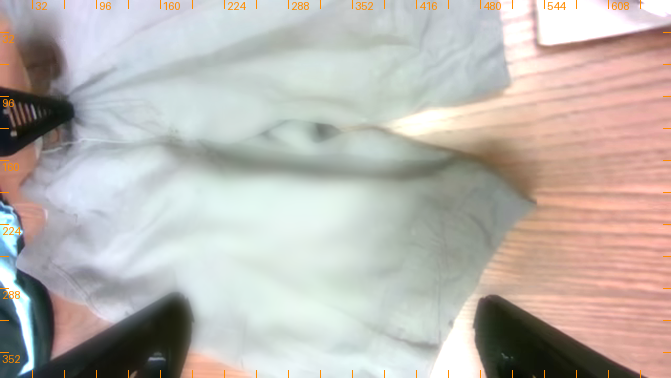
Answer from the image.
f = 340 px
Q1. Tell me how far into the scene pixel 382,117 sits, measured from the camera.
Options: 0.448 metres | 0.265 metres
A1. 0.265 metres

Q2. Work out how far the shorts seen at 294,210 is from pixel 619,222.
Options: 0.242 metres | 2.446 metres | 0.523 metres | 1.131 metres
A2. 0.242 metres

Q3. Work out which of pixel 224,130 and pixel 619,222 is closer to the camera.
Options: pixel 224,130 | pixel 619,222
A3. pixel 619,222

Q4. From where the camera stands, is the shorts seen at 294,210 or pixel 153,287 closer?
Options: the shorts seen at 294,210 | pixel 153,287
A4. the shorts seen at 294,210

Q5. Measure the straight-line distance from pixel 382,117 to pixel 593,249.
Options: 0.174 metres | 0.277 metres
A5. 0.174 metres

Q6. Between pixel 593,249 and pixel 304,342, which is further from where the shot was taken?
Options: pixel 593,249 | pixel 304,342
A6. pixel 304,342

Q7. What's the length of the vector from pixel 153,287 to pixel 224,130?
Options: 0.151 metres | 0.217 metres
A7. 0.217 metres

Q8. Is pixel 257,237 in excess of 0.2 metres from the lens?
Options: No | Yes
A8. Yes

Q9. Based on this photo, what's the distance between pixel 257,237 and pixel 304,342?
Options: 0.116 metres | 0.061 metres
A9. 0.116 metres

